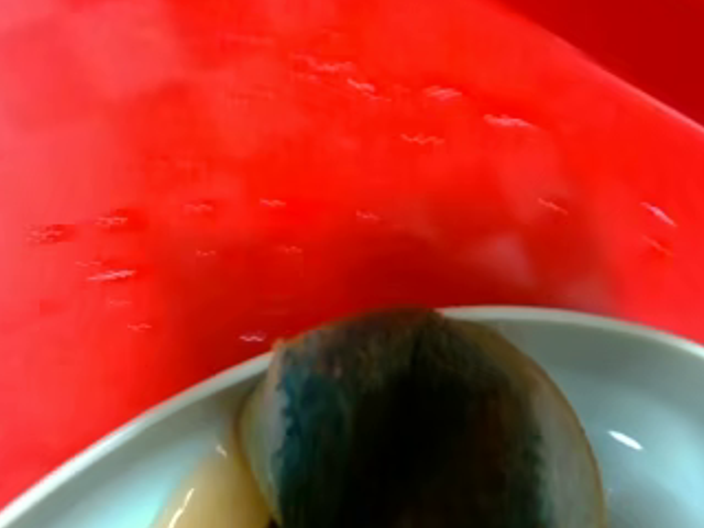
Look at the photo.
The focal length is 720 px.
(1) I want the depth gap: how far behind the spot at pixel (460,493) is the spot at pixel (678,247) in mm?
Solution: 46
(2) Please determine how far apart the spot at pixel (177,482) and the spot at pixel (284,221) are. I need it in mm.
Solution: 38
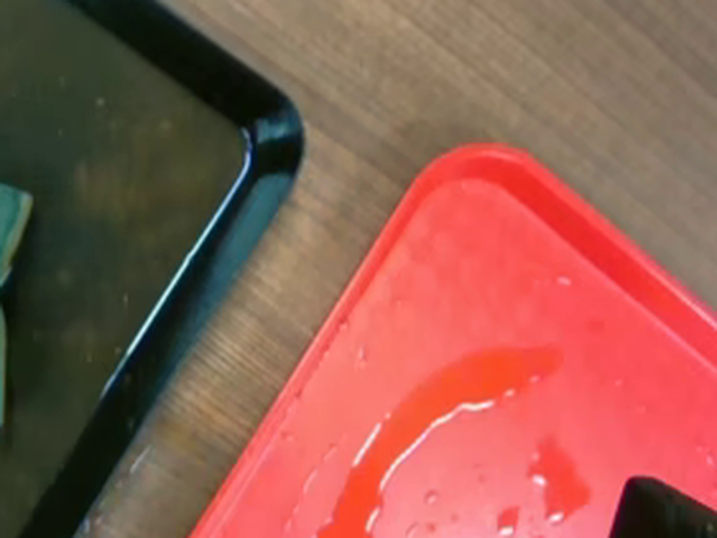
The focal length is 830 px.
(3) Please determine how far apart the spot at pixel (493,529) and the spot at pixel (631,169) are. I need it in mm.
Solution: 188
